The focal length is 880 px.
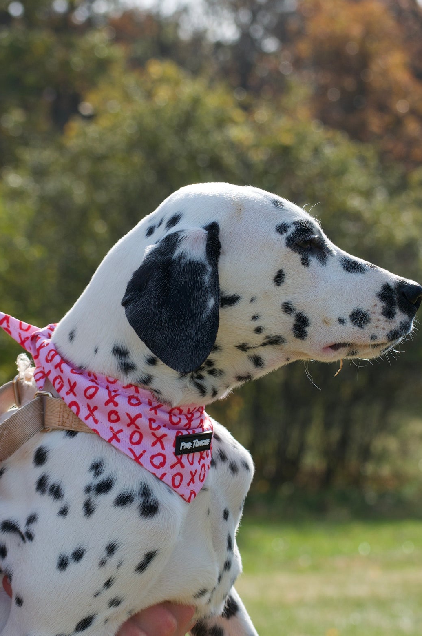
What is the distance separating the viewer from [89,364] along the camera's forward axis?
7.79 feet

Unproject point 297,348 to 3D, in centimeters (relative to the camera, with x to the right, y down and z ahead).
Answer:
(25, 9, 253)

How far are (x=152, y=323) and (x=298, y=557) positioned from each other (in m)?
8.24

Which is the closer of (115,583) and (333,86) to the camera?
(115,583)

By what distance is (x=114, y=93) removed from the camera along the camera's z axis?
48.6 feet

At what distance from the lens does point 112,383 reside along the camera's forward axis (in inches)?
91.7

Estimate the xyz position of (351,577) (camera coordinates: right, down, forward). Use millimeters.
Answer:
(1435, 2653, 9067)

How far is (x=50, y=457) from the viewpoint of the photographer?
229 centimetres

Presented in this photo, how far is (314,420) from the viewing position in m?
13.5

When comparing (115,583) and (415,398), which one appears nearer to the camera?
(115,583)

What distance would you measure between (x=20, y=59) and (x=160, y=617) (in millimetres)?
27281

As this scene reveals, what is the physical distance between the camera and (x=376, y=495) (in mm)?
13477

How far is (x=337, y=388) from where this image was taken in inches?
516

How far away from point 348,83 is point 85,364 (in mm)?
25032

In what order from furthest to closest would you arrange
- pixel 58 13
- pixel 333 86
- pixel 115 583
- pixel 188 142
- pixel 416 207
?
pixel 58 13
pixel 333 86
pixel 416 207
pixel 188 142
pixel 115 583

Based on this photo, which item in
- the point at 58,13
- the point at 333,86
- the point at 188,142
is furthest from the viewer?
the point at 58,13

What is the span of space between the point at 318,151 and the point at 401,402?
13.1ft

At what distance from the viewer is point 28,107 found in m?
28.8

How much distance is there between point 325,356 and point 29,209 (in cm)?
1047

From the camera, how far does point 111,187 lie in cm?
1182

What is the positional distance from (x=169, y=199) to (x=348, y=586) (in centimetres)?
694

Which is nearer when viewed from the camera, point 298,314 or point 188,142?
point 298,314

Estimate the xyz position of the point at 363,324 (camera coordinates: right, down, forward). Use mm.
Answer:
(442, 18, 2550)
